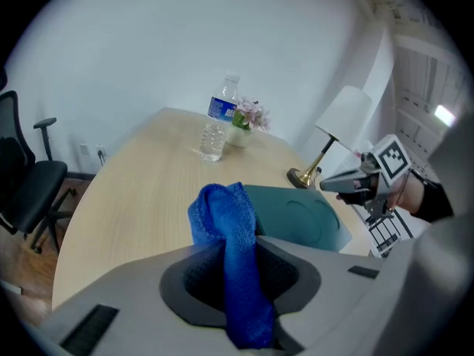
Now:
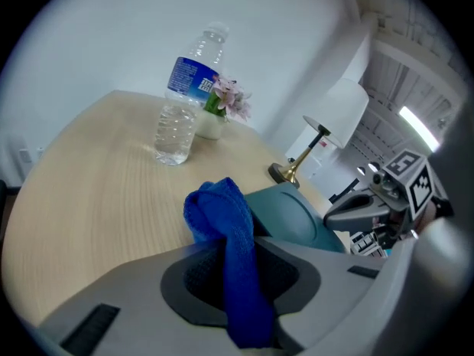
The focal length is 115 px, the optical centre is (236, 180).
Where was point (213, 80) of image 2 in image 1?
[234, 109]
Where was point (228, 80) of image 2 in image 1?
[251, 101]
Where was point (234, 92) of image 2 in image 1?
[254, 111]
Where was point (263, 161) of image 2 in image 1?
[284, 166]
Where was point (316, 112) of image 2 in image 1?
[323, 120]
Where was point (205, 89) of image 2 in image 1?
[229, 115]
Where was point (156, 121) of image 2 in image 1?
[201, 133]
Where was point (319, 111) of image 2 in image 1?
[325, 119]
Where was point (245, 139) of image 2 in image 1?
[270, 148]
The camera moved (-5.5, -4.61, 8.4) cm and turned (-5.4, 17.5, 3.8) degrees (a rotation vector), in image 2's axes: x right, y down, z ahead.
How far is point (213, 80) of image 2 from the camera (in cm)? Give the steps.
In image 1: (234, 109)
Lens distortion: too large to triangulate
Depth ≈ 12.7 cm
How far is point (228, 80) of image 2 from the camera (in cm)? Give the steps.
In image 1: (251, 101)
Lens distortion: too large to triangulate
Depth ≈ 25.8 cm
